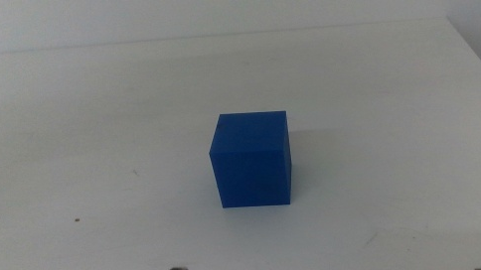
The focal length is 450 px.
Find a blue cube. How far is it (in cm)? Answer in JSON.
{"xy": [251, 158], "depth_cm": 30.3}
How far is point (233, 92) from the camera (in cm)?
47.7
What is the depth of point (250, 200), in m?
0.33
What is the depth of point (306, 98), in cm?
45.6
